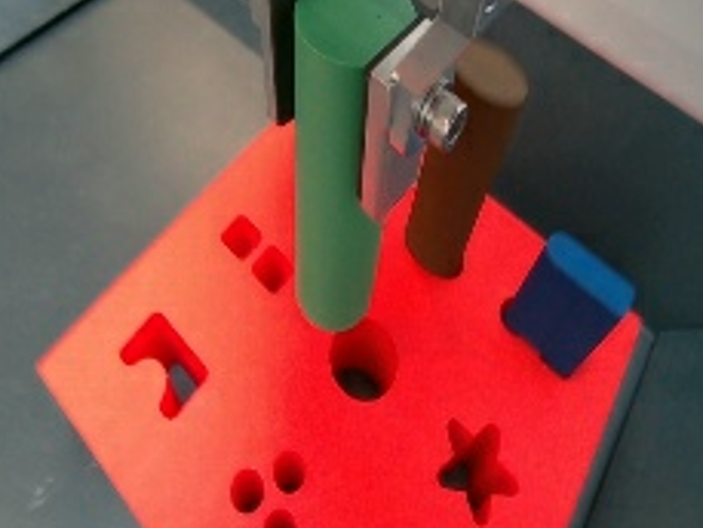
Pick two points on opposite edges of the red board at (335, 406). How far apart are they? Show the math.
Physical size: about 25.1 cm
Edges: (88, 315), (578, 496)
Apparent size = sqrt((578 - 88)^2 + (496 - 315)^2) = 522 px
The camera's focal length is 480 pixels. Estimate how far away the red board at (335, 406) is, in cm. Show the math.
Depth = focal length * physical size / apparent size = 480 * 25.1 / 522 = 23.1 cm
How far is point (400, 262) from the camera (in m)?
0.274
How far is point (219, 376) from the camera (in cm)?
23.9
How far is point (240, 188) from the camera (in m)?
0.292
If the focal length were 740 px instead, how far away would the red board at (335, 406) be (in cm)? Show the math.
Depth = focal length * physical size / apparent size = 740 * 25.1 / 522 = 35.6 cm
